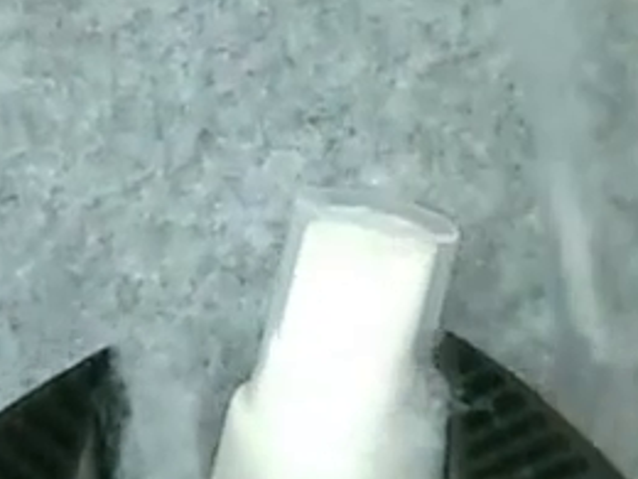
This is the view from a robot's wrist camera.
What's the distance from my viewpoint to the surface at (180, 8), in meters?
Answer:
Approximately 0.120 m.
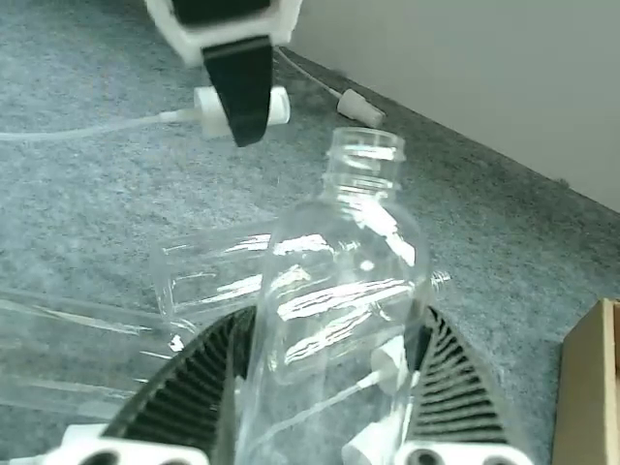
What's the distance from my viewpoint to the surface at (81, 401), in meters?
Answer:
Approximately 0.178 m.
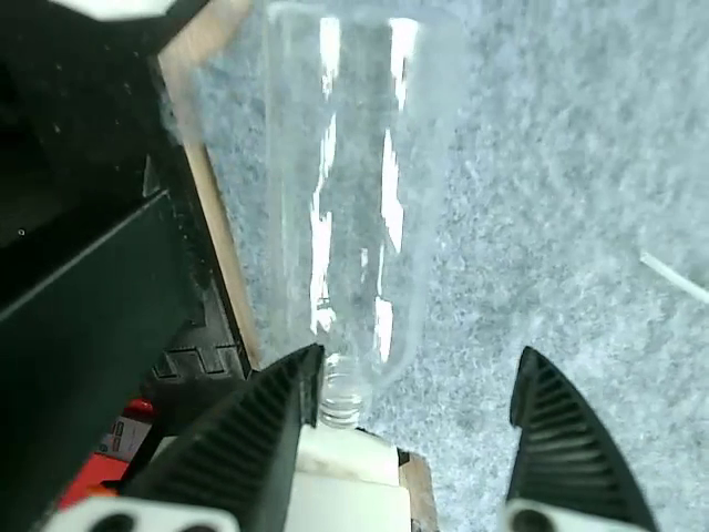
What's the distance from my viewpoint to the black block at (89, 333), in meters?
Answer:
Approximately 0.105 m.
